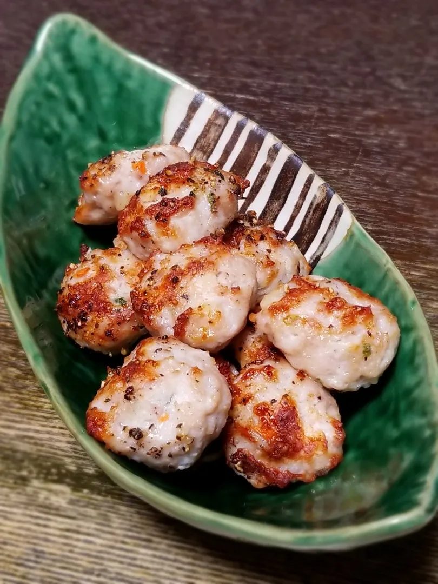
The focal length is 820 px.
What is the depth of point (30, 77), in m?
0.327
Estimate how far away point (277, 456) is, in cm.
25.5
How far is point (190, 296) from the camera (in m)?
0.264
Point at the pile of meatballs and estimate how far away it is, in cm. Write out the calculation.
Pixel: (208, 313)
Endpoints: (81, 175), (336, 465)
Size in the image = √((336 − 81)² + (465 − 175)²) = 386 px
True size ≈ 12.5 cm
Depth = focal length × true size / size in the image = 820 × 12.5 / 386 = 26.6 cm
